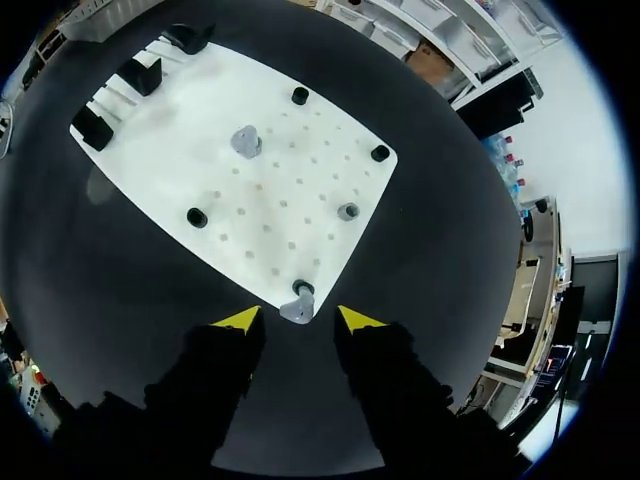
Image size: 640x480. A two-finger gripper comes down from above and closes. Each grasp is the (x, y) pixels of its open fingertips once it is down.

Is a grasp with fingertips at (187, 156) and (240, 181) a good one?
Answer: No

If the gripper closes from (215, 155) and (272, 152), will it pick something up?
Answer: Yes

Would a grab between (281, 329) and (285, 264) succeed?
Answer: Yes

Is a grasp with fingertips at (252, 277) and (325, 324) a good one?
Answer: Yes

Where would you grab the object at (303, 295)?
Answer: [[268, 280], [319, 310]]

